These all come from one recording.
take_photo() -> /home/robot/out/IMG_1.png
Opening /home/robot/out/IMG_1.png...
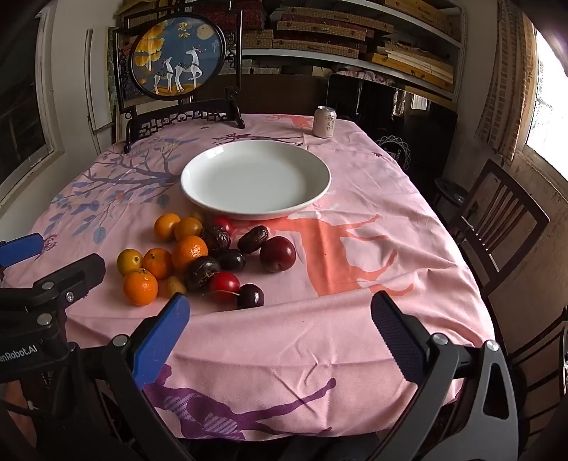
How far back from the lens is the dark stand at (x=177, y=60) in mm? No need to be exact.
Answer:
443
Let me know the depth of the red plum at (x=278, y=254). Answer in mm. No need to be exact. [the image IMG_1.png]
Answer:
230
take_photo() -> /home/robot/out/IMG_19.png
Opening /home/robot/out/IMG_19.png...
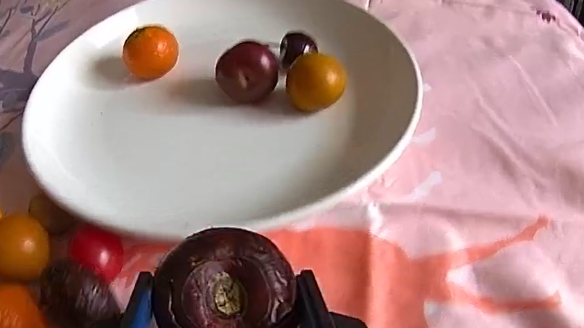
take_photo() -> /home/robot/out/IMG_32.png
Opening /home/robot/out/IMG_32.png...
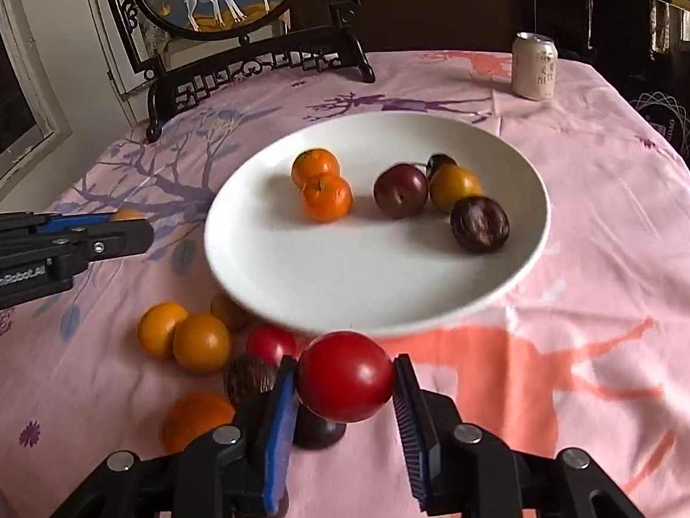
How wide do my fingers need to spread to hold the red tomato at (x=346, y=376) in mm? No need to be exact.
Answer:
29
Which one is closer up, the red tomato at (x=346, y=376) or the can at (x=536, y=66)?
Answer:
red tomato
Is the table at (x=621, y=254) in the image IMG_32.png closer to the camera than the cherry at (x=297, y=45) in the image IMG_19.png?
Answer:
Yes
